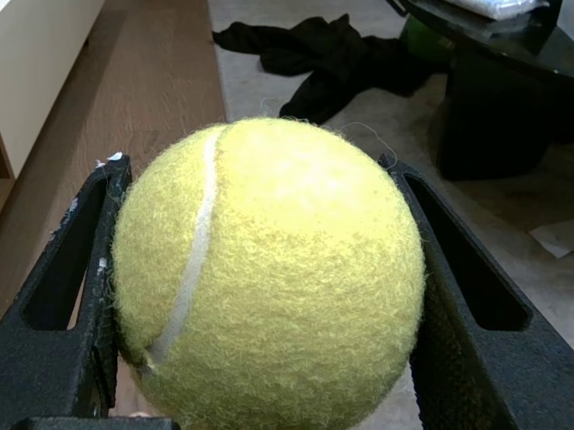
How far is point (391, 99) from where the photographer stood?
1.507 meters

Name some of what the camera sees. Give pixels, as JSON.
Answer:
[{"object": "fuzzy yellow-green tennis ball", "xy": [269, 284]}]

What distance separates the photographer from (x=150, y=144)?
126.7 cm

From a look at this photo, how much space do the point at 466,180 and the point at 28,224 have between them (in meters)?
0.985

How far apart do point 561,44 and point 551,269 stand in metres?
0.433

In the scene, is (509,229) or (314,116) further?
(314,116)

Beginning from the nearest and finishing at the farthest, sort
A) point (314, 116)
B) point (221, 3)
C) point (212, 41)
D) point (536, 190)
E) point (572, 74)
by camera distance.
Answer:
point (572, 74)
point (536, 190)
point (314, 116)
point (212, 41)
point (221, 3)

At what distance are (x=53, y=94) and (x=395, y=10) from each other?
142.7 cm

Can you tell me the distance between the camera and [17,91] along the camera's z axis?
0.958m

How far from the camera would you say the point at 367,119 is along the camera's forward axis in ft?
4.651

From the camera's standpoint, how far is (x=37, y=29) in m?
1.061

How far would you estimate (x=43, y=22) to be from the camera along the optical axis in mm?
1094

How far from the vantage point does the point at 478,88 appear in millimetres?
1078

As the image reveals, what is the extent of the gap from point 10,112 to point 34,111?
127 millimetres

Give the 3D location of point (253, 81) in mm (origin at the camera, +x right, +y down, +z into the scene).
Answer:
(-110, -405, 1549)

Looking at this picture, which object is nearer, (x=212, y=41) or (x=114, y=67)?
(x=114, y=67)

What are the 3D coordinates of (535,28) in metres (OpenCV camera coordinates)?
(0.392, -0.301, 0.877)

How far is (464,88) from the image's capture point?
3.526 feet
